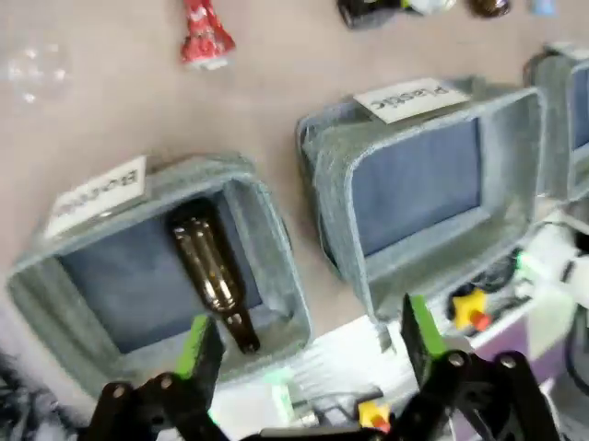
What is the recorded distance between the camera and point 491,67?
38.2 cm

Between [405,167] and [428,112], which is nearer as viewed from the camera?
[428,112]

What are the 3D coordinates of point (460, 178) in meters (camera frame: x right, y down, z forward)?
(0.230, -0.060, 0.424)

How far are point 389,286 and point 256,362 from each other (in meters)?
0.189

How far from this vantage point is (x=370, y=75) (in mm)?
346

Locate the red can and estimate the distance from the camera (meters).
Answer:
(204, 37), 0.247 meters

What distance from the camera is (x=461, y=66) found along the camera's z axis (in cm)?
37.0

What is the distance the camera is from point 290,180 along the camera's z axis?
1.200 feet

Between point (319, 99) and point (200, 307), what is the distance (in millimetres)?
277

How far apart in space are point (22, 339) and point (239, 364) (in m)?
0.318

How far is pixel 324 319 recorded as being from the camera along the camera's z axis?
458 mm

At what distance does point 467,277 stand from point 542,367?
85.9 centimetres

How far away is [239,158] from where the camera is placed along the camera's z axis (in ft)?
1.068

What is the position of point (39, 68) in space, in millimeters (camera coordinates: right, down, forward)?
(-259, -156, 243)

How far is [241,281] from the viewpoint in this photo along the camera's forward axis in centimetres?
34.2

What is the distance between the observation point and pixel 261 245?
1.205ft

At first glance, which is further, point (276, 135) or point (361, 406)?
point (361, 406)

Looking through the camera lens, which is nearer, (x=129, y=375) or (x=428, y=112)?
(x=428, y=112)
